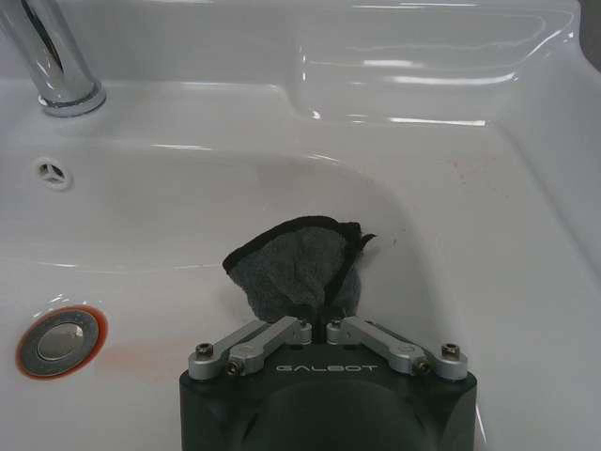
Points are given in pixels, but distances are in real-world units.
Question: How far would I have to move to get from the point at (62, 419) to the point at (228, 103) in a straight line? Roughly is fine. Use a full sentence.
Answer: The direct distance between the point at (62, 419) and the point at (228, 103) works out to 28 cm.

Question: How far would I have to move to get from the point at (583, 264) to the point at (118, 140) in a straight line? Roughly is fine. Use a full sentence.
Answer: The direct distance between the point at (583, 264) and the point at (118, 140) works out to 33 cm.

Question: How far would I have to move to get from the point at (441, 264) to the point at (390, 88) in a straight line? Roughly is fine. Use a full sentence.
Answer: The direct distance between the point at (441, 264) and the point at (390, 88) works out to 17 cm.

